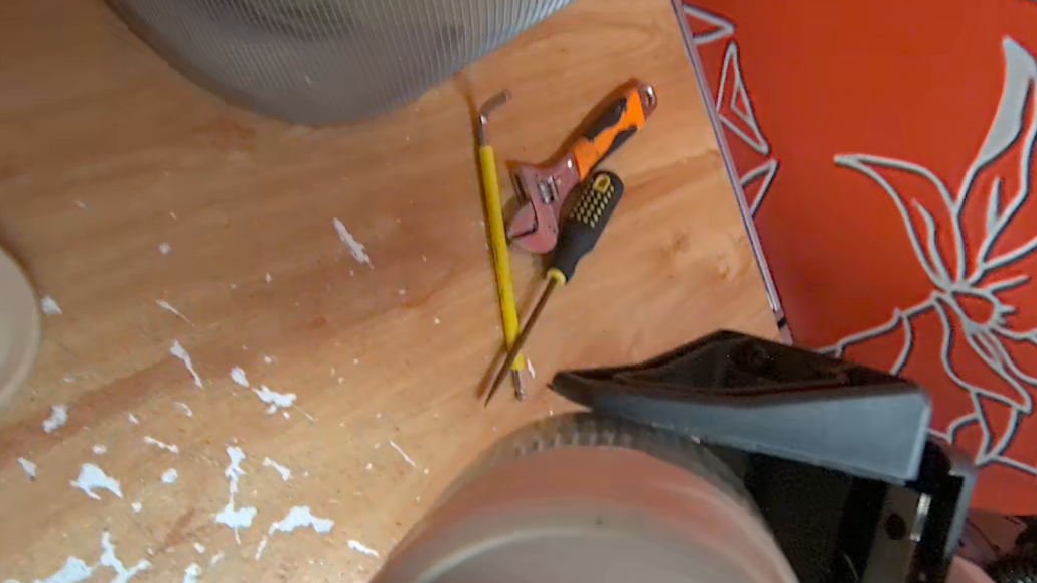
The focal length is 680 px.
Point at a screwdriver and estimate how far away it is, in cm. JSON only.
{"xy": [589, 209], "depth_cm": 48.6}
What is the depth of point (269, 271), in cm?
35.3
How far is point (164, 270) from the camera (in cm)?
32.1
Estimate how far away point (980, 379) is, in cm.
65.5
